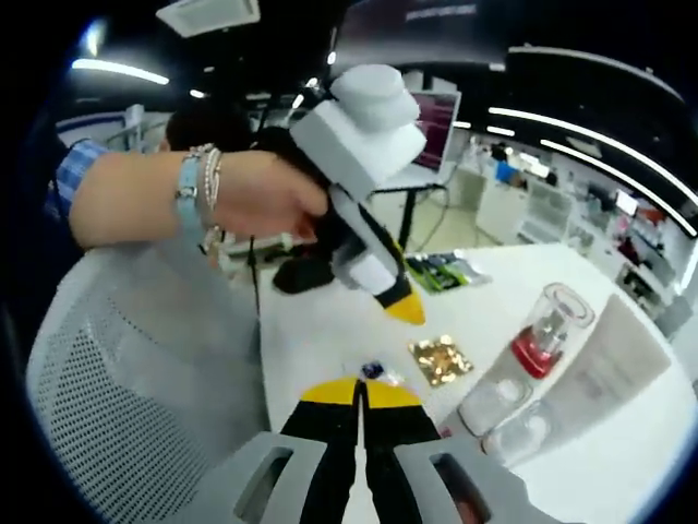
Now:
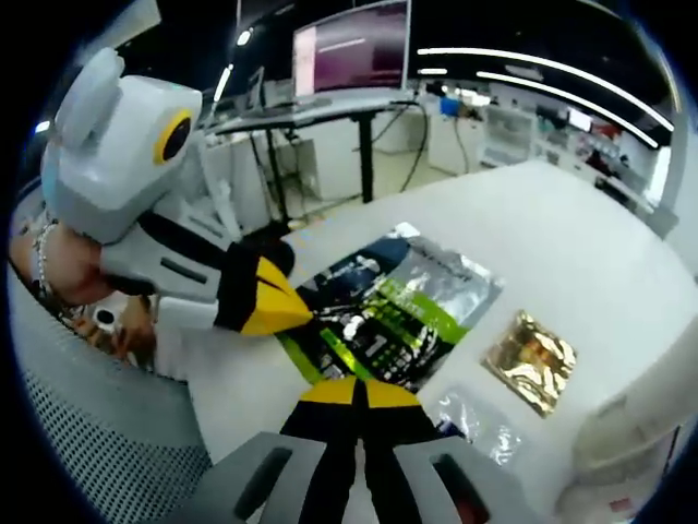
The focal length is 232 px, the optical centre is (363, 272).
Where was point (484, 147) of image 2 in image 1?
[524, 220]
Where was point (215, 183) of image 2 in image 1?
hidden
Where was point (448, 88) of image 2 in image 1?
[513, 151]
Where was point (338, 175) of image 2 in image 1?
[388, 216]
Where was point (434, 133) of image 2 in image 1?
[485, 196]
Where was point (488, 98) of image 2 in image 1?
[547, 168]
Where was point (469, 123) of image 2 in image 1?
[518, 193]
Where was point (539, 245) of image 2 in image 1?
[492, 308]
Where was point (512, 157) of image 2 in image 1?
[547, 234]
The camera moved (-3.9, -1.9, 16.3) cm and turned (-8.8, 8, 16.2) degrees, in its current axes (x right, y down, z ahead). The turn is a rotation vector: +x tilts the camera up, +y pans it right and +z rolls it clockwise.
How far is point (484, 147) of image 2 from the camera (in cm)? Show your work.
Match in image 1: (524, 220)
Lens distortion: too large to triangulate
Depth ≈ 152.0 cm
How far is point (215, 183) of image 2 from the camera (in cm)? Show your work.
Match in image 1: hidden, so can't triangulate
Depth ≈ 80.2 cm
